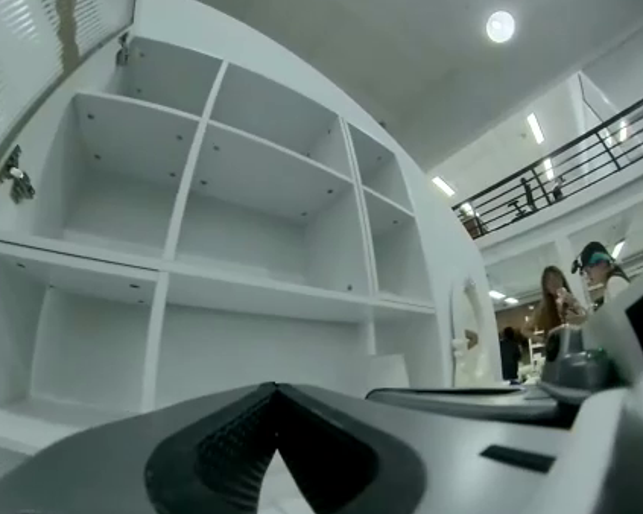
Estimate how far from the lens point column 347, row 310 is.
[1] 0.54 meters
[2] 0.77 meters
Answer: [1]
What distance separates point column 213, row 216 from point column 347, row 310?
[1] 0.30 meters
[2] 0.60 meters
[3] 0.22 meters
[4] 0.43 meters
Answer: [4]
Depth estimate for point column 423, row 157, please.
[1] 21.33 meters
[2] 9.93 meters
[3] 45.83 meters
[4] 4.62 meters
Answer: [4]
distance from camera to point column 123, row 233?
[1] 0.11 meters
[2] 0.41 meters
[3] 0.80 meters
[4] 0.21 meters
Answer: [2]
